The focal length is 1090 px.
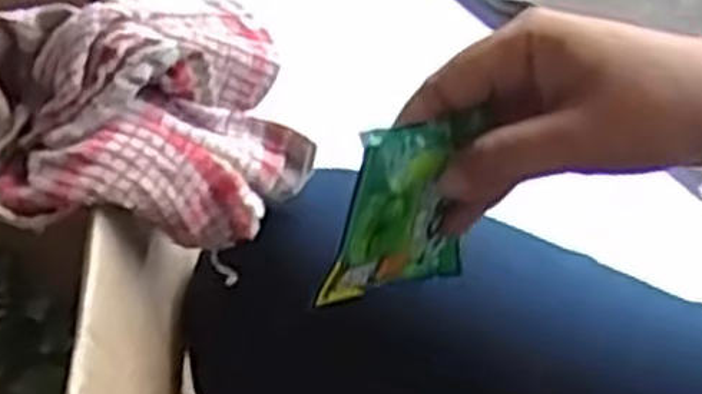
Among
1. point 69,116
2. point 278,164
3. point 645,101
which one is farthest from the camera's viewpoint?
point 278,164

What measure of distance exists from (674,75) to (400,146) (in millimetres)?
100

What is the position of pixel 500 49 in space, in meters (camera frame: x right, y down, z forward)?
(0.055, -0.054, 0.394)

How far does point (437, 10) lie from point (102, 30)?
104.8 centimetres

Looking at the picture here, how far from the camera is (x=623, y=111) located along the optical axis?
38.0 cm

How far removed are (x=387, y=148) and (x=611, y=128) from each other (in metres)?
0.080

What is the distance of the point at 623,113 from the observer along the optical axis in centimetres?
38.1

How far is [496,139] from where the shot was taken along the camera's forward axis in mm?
388

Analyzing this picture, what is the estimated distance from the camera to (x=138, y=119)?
449mm

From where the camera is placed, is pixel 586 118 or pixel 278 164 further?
pixel 278 164

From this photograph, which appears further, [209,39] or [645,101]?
[209,39]

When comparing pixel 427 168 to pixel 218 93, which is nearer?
pixel 427 168

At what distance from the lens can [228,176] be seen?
470mm

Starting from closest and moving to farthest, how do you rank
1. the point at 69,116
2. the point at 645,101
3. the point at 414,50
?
the point at 645,101, the point at 69,116, the point at 414,50

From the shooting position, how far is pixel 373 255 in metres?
0.405

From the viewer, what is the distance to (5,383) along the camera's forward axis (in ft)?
2.337

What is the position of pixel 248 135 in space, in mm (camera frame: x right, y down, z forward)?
(-46, -28, 498)

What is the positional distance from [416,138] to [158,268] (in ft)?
0.566

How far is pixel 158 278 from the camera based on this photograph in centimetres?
51.2

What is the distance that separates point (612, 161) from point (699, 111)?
0.036 meters

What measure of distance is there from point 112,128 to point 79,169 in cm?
2.3

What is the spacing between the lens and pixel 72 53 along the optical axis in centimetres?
45.2

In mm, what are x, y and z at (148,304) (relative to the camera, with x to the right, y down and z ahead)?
(-91, 48, 492)
